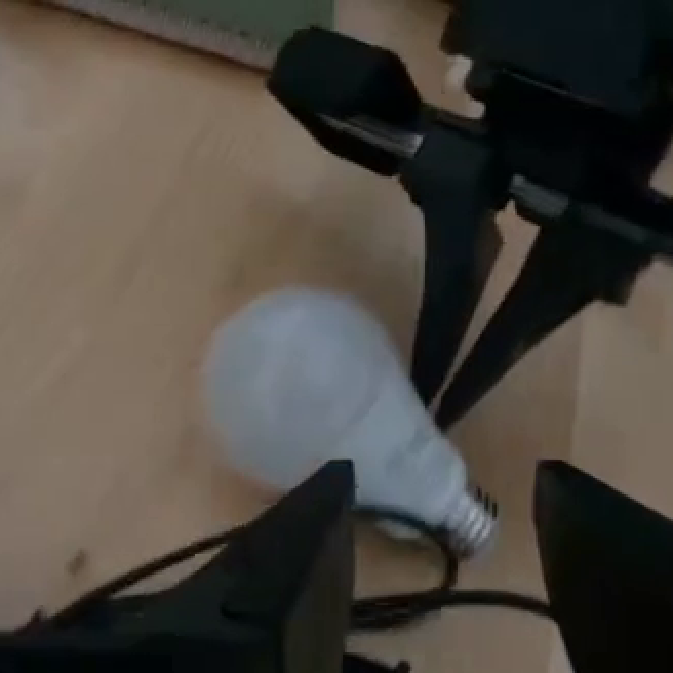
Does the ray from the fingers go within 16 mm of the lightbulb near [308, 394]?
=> No.
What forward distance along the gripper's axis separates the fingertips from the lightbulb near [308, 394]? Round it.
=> 9 cm.
